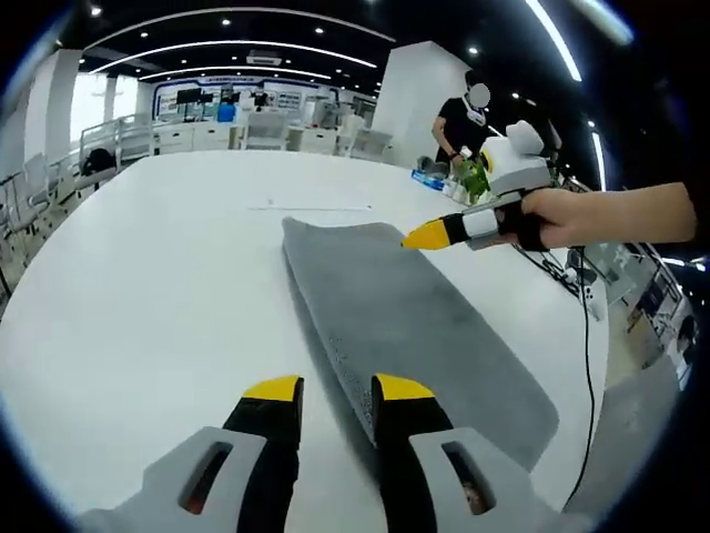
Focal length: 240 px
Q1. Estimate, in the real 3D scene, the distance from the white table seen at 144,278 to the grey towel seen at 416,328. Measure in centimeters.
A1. 28.8 cm

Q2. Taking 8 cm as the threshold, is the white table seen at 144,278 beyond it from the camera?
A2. yes

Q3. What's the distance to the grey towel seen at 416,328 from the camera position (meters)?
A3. 0.203 m

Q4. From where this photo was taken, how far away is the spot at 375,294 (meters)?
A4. 0.226 m

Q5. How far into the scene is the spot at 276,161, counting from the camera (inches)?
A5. 26.8 in

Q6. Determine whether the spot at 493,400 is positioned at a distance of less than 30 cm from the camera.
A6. yes

